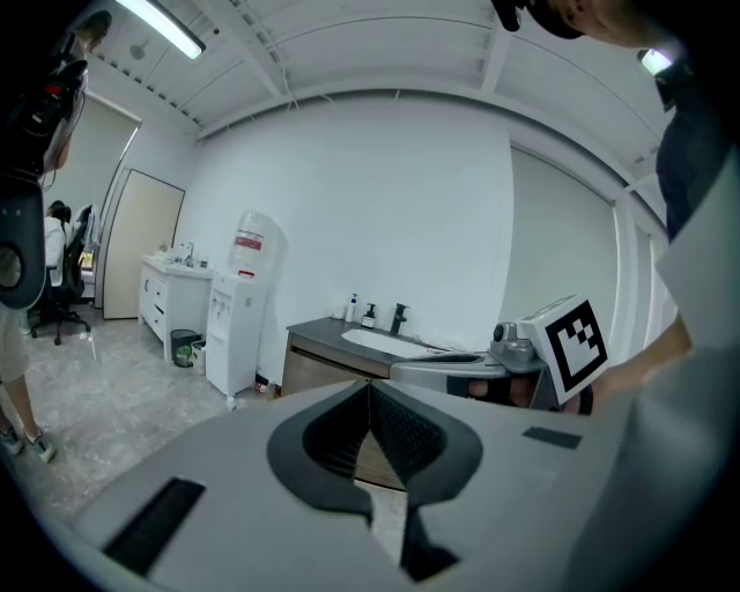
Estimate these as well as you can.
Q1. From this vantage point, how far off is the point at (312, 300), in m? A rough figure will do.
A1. 1.16 m

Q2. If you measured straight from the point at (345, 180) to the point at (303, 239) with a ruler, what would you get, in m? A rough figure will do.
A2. 0.53 m

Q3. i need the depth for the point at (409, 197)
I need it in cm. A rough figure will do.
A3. 105 cm

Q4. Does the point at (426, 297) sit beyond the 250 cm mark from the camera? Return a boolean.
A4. False

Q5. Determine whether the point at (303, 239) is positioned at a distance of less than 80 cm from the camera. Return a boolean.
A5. False

